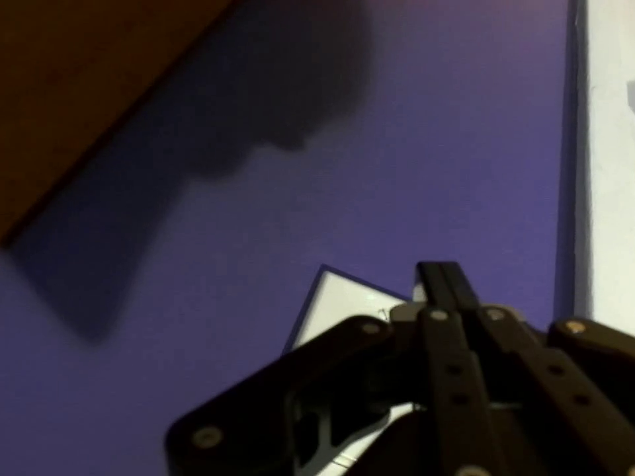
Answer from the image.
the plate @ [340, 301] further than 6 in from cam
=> Yes
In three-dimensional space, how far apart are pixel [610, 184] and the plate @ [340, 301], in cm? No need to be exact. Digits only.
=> 24
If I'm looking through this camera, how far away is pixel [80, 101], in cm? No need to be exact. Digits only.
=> 28
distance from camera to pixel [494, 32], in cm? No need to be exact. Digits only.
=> 46
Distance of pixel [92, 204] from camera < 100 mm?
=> No
